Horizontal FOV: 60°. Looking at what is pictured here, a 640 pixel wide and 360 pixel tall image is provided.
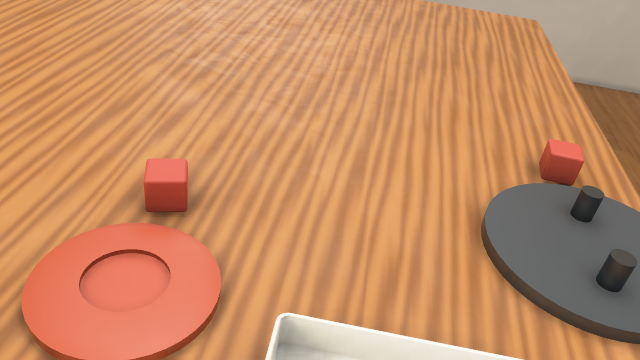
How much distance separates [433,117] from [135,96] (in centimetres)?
34.9

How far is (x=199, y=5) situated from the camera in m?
0.89

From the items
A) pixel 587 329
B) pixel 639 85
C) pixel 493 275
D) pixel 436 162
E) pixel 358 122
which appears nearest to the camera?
pixel 587 329

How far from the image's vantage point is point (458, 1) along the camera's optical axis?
2.78 meters

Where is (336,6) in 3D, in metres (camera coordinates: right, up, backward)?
(0.029, 0.307, -0.983)

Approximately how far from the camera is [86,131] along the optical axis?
551 mm

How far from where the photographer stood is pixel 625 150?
235.8 cm

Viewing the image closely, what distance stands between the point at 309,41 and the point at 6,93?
41.3cm

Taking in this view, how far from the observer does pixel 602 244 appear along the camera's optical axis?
19.27 inches

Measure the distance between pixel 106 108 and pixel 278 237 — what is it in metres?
0.27

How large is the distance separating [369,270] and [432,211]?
109 millimetres

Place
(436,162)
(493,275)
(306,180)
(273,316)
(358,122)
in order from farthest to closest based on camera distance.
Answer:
1. (358,122)
2. (436,162)
3. (306,180)
4. (493,275)
5. (273,316)

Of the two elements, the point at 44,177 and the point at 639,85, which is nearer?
the point at 44,177

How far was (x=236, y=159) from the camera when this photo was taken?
0.55m

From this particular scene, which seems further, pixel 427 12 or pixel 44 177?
pixel 427 12

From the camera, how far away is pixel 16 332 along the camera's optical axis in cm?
35.2

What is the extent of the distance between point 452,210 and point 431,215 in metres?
0.03

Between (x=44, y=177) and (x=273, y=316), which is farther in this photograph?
(x=44, y=177)

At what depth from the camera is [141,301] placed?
14.77 inches

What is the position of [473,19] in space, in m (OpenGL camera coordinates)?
(0.283, 0.296, -1.027)

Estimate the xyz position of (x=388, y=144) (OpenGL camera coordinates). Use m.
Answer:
(0.075, 0.039, -0.608)

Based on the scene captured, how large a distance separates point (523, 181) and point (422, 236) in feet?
0.54

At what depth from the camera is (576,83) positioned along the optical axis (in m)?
2.92
